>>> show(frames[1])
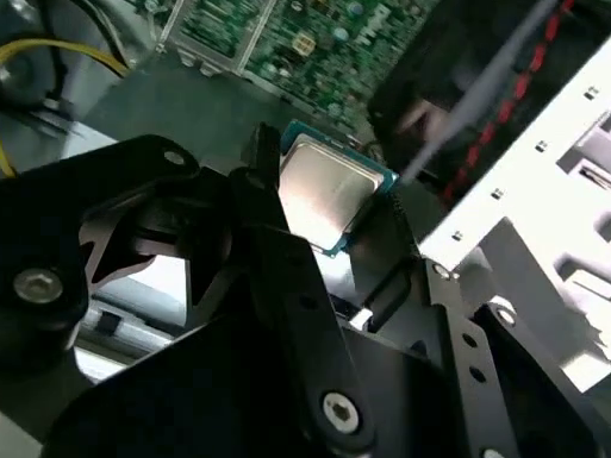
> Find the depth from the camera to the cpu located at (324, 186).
Somewhere near 14.6 cm.
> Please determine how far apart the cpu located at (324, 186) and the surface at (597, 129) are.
It's about 28.2 cm.
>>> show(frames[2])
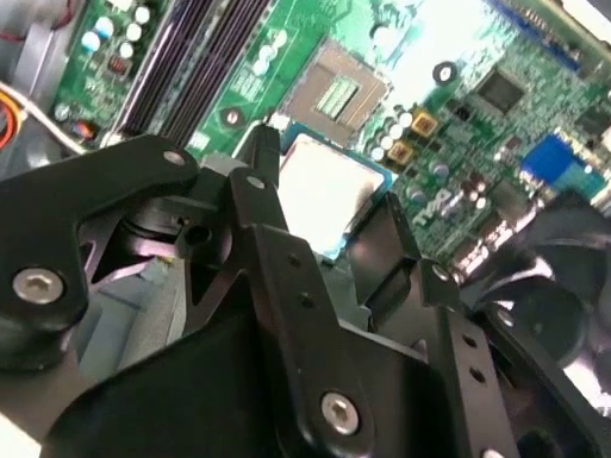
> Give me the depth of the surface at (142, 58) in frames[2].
21.3 cm from the camera.
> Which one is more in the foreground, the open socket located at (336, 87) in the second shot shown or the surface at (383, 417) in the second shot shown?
Looks like the surface at (383, 417) in the second shot shown.
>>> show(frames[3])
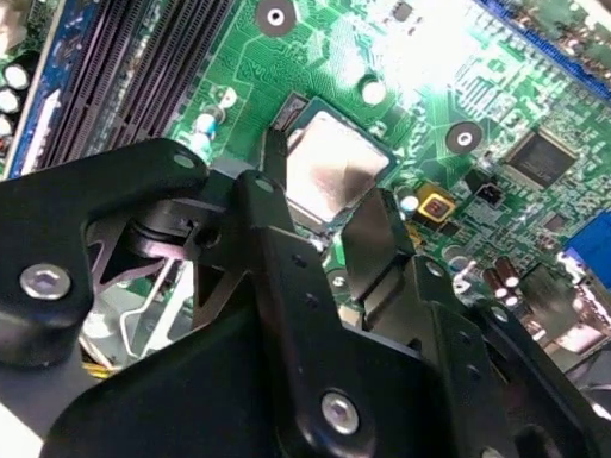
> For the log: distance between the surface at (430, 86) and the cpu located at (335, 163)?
They're about 3.9 cm apart.
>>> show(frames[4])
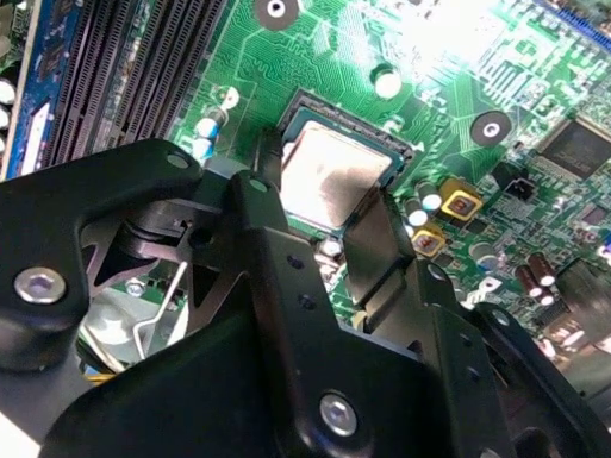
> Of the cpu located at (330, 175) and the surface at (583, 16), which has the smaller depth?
the surface at (583, 16)
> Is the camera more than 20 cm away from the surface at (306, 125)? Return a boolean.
false
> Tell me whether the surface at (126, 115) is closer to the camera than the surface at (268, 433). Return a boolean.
false
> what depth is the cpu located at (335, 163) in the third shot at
The camera is 15.9 cm from the cpu located at (335, 163) in the third shot.
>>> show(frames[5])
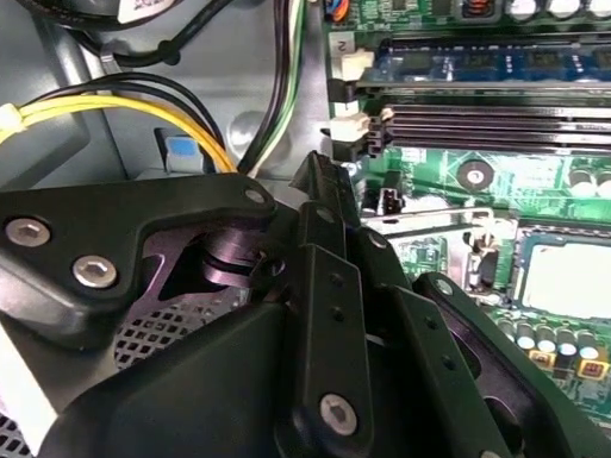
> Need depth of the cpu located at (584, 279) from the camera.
About 16.6 cm from the camera.
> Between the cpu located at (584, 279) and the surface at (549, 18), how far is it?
approx 9.0 cm
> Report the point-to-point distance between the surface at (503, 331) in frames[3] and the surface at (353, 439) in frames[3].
Roughly 6.9 cm in a straight line.
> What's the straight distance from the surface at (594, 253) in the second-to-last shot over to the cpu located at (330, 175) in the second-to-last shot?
It's about 10.9 cm.
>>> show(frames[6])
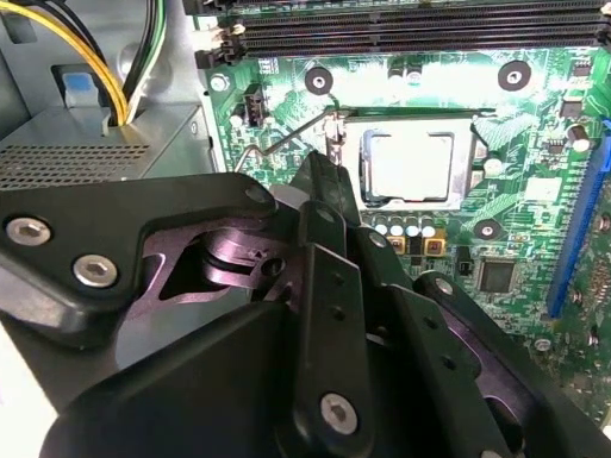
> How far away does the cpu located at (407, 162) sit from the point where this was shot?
Its depth is about 20.5 cm.
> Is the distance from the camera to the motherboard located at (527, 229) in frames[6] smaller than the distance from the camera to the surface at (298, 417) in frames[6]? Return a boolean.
false
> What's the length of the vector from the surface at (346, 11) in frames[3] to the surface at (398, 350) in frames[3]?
Best guess: 9.8 cm.
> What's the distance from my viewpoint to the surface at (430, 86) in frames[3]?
Looks like 15.2 cm.
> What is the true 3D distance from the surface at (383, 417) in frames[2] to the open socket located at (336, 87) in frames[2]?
18.0 cm
